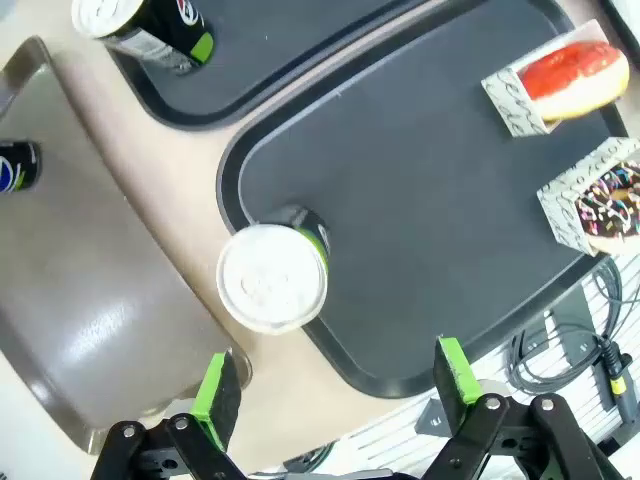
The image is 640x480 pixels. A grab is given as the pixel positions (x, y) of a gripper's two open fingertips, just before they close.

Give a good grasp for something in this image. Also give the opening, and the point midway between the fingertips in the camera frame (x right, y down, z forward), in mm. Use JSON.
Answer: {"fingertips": [[215, 235], [341, 291]], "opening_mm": 74, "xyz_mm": [-22, 10, 191]}

